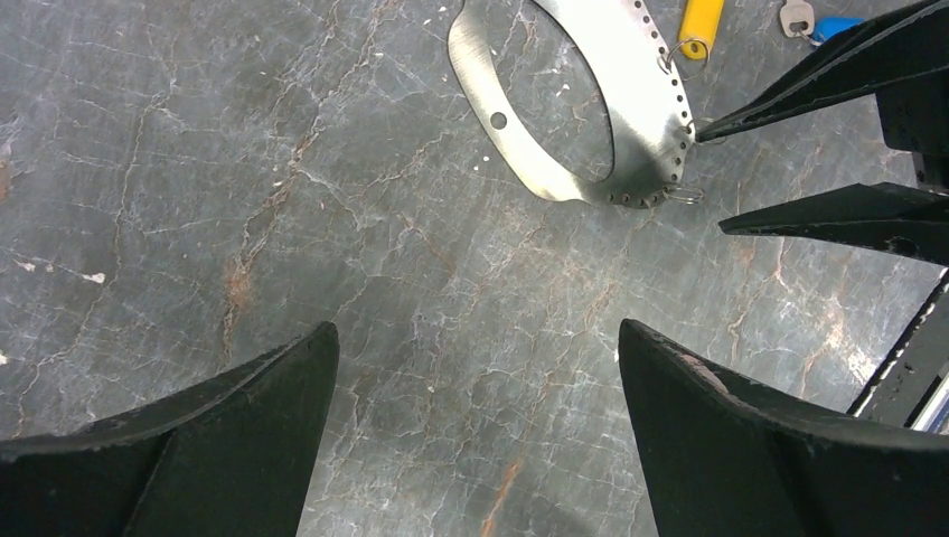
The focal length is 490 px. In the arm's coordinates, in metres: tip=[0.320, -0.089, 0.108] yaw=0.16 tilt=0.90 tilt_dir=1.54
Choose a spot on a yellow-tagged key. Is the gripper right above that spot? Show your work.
Yellow-tagged key: pixel (706, 28)
Spot straight below the gripper: (433, 305)
Gap right in the picture ≈ 0.160 m
Gap up in the picture ≈ 0.157 m
Picture right, in the arm's axes = (cos(yaw), sin(yaw)) = (cos(0.16), sin(0.16)) = (0.987, 0.159)
Picture up, in the arm's axes = (-sin(yaw), cos(yaw)) = (-0.159, 0.987)
Move = gap right × picture right + gap up × picture up = 0.160 × (0.987, 0.159) + 0.157 × (-0.159, 0.987) = (0.133, 0.180) m
Goal = tip + move = (0.320, -0.089) + (0.133, 0.180) = (0.453, 0.091) m
Length of the move = √(0.133² + 0.180²) = 0.224 m
Lined up (within 0.02 m)? 0.224 ≥ 0.02, so no
